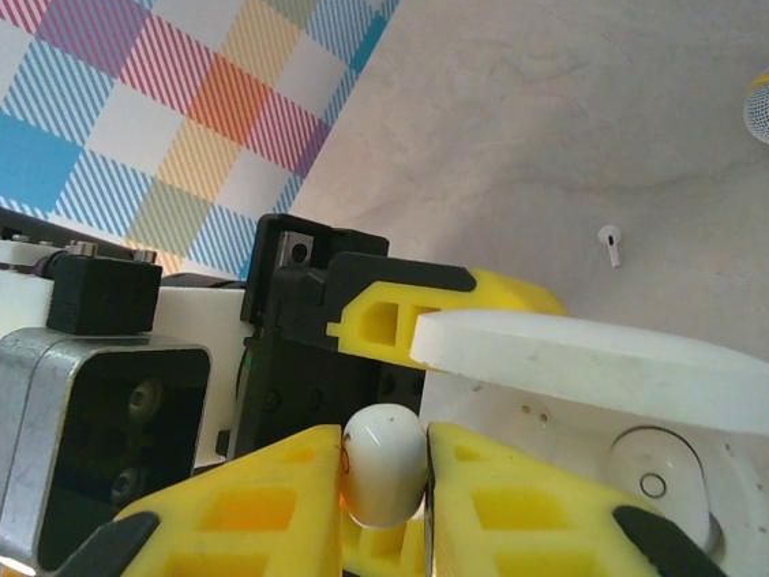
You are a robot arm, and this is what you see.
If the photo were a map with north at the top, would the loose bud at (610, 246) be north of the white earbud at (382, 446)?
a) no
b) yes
b

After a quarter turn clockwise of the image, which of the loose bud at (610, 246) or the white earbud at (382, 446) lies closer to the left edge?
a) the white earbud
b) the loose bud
a

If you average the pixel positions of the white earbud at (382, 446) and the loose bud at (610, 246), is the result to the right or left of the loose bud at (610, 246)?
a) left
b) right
a

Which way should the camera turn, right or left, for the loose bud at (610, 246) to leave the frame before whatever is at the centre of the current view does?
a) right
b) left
b

